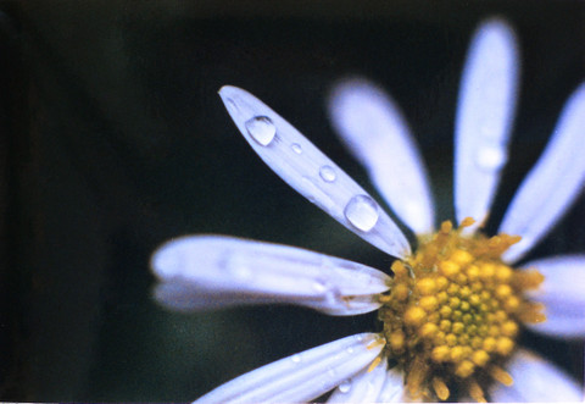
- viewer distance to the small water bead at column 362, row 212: 43 mm.
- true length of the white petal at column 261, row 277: 15 mm.
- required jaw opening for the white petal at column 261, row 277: 4 mm.
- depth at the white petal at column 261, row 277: 40 mm.
